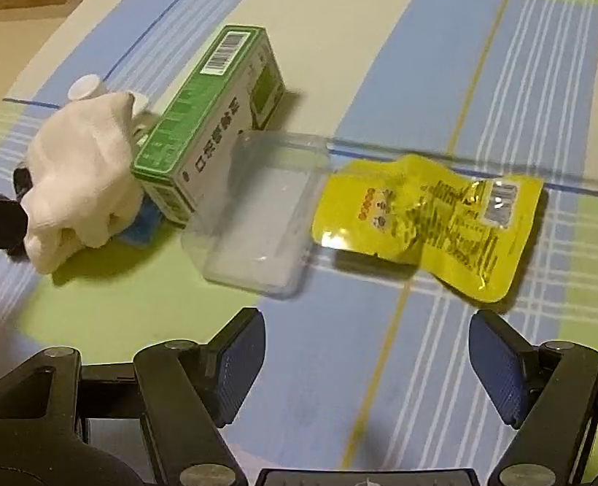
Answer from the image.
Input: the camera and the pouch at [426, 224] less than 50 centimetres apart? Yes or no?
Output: yes
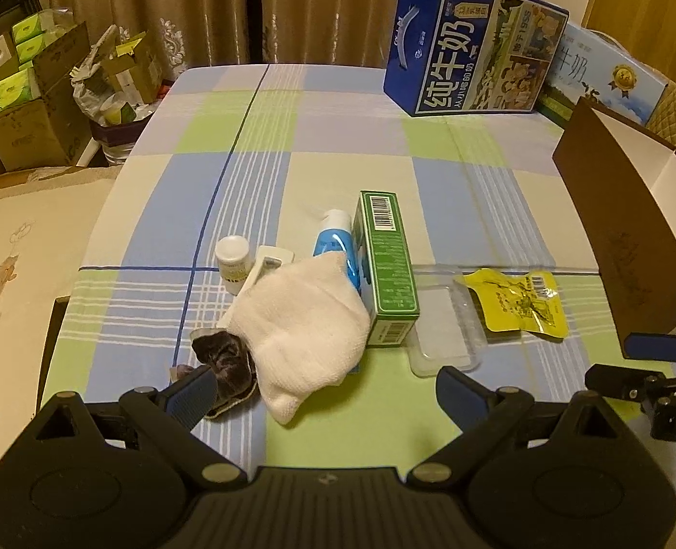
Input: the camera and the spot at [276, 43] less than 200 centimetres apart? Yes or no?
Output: yes
